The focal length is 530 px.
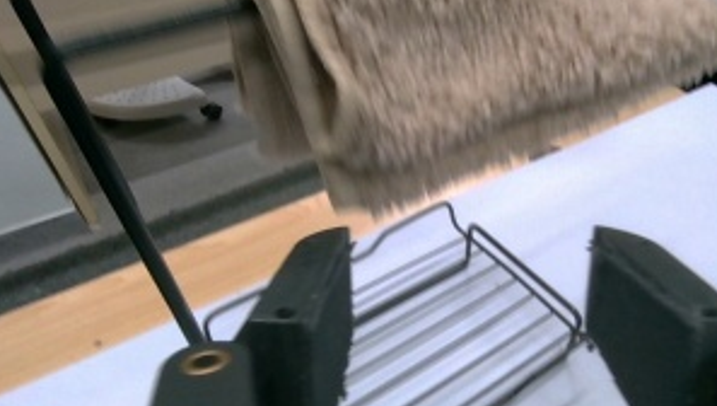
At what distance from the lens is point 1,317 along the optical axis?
0.428 m

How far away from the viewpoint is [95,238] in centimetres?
142.0

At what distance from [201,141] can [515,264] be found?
1508mm

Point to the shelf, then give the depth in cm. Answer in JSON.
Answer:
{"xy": [411, 370], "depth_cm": 34.0}

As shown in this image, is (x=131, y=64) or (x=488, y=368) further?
(x=131, y=64)

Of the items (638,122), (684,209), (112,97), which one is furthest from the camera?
(112,97)

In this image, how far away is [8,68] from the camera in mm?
1195

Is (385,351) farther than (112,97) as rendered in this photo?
No

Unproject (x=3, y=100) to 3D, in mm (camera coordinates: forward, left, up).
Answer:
(1197, 738, 212)

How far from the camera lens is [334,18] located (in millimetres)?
118

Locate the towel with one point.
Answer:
(484, 56)

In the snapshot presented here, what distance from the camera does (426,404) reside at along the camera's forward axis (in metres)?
0.320

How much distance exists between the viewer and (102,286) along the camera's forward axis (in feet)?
1.468

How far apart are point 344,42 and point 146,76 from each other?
1.353m

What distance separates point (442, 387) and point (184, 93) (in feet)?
5.322

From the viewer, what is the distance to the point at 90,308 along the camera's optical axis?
1.411 feet

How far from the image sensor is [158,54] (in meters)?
1.332

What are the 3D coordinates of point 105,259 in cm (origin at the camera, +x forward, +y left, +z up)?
(135.6, 61.9, -14.3)
